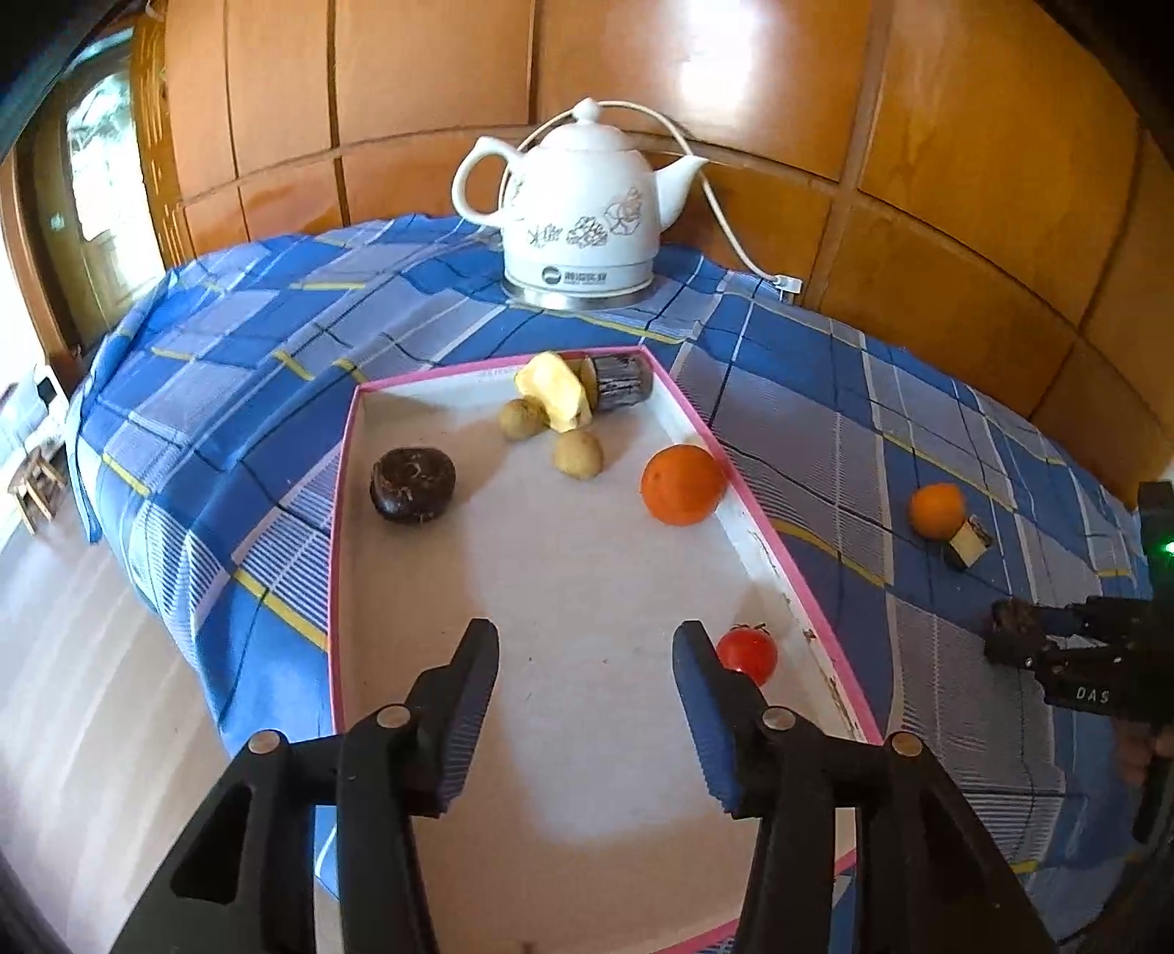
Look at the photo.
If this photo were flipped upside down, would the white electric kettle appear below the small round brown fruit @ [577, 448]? Yes
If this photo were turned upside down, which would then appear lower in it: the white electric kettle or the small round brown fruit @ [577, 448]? The white electric kettle
